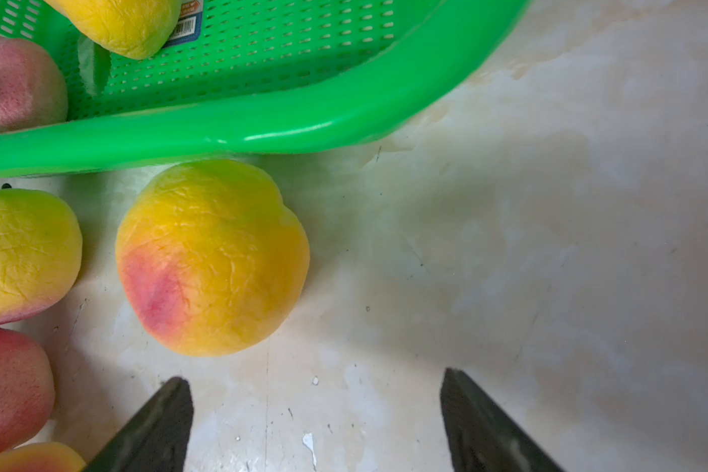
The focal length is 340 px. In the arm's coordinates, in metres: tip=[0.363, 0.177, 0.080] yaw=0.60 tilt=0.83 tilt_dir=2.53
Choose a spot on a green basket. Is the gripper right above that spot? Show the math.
Green basket: at (331, 46)
Where the gripper would land: (368, 364)
Gap right in the picture: about -0.014 m
Gap up in the picture: about 0.157 m
Picture right, in the arm's axes = (cos(yaw), sin(yaw)) = (cos(0.60), sin(0.60)) = (0.825, 0.565)
Picture up, in the arm's axes = (-sin(yaw), cos(yaw)) = (-0.565, 0.825)
Move = gap right * picture right + gap up * picture up = -0.014 * (0.825, 0.565) + 0.157 * (-0.565, 0.825) = (-0.100, 0.122) m
Target = tip + move = (0.363, 0.177) + (-0.100, 0.122) = (0.263, 0.299) m
Distance to move = sqrt((-0.100)^2 + 0.122^2) = 0.158 m
Lined up (within 0.02 m)? 0.158 >= 0.02, so no
